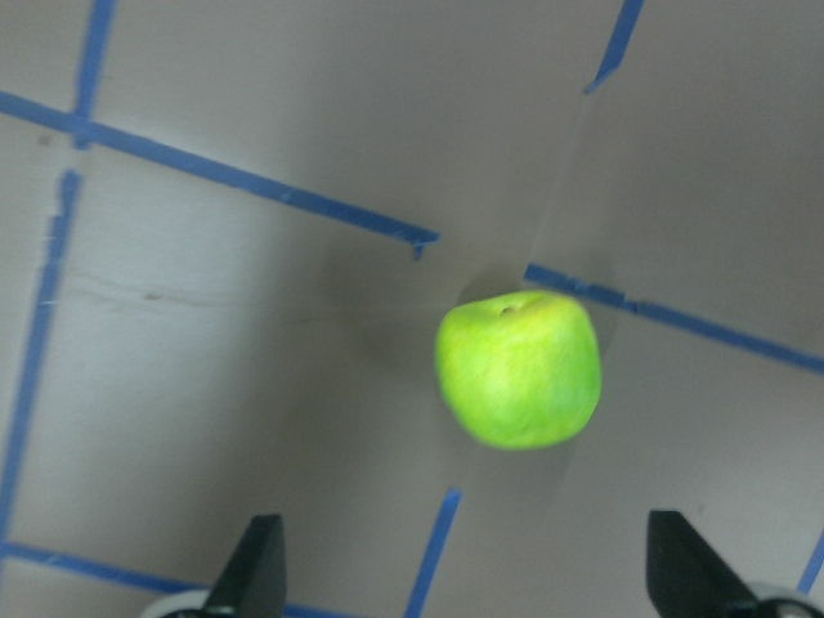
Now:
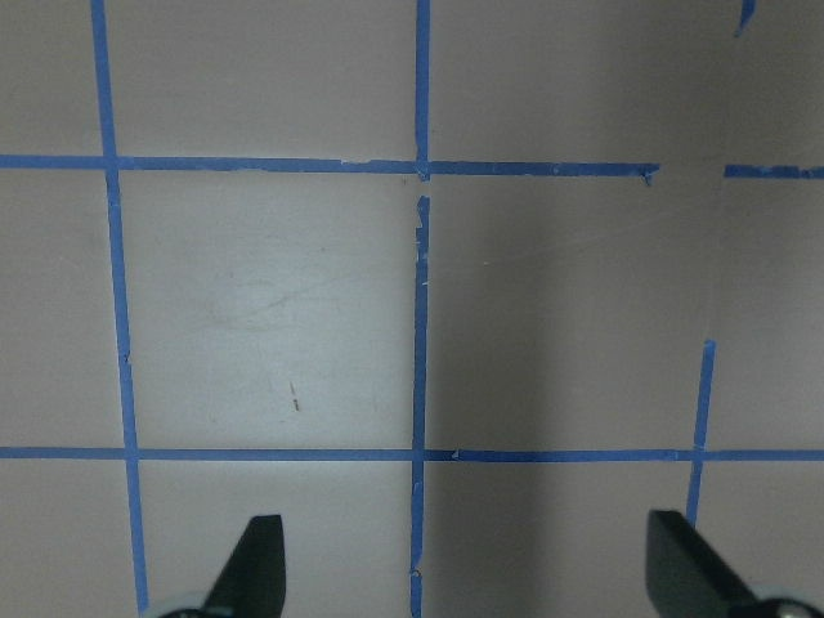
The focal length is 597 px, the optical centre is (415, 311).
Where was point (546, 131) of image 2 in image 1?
[287, 135]
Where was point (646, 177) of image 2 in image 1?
[416, 246]
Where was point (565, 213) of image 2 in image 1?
[289, 261]
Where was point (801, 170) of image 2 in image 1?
[627, 300]
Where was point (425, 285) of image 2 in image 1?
[51, 304]
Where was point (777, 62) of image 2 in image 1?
[633, 144]
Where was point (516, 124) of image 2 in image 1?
[245, 109]
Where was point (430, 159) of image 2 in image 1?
[98, 118]
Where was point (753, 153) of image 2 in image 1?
[570, 258]
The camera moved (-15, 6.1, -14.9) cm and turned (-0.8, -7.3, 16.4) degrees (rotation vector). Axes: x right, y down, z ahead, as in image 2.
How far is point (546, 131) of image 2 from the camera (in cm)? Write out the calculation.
Same point in image 1: (287, 135)
Lens distortion: small
Corrected for the turn = (287, 135) rotated by (0.8, 7.3, -16.4) degrees = (319, 162)
Parallax in x = 319 - 546 = -227 px
Pixels from centre = 319 - 415 = -96 px
Depth = (focal length * move right - pixels from centre * move ahead) / parallax = (597 * (-15) - (-96) * (-14.9)) / (-227) = (-8955 - 1430.4) / (-227) = -10385.4 / (-227) = 45.8 cm
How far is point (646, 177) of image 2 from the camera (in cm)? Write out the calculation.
Same point in image 1: (416, 246)
Lens distortion: small
Corrected for the turn = (416, 246) rotated by (0.8, 7.3, -16.4) degrees = (472, 229)
Parallax in x = 472 - 646 = -174 px
Pixels from centre = 472 - 415 = 57 px
Depth = (focal length * move right - pixels from centre * move ahead) / parallax = (597 * (-15) - 57 * (-14.9)) / (-174) = (-8955 - (-849.3)) / (-174) = -8105.7 / (-174) = 46.6 cm
